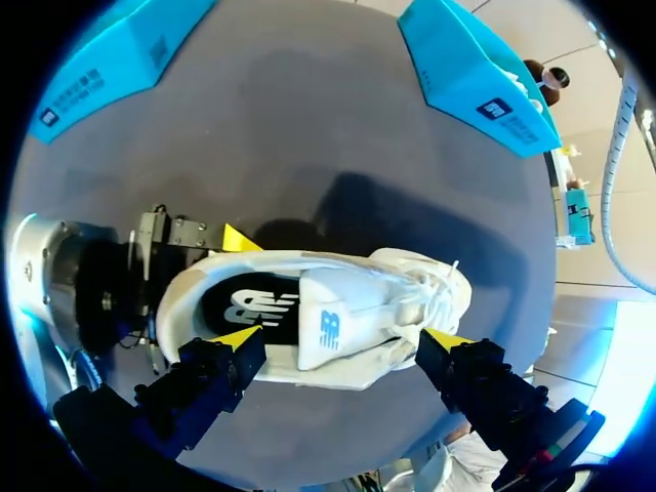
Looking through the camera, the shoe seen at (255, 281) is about sixteen centimetres away.
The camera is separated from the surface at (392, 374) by twenty-five centimetres.
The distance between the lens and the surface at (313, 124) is twenty-one centimetres.
